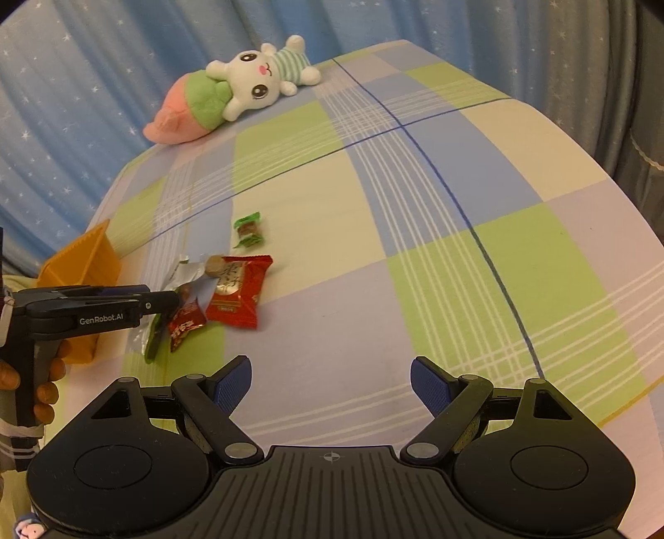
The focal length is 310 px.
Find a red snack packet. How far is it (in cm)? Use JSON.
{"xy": [236, 296], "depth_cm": 23.3}
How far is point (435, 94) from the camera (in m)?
0.340
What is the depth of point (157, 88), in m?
0.583
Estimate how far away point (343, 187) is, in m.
0.298
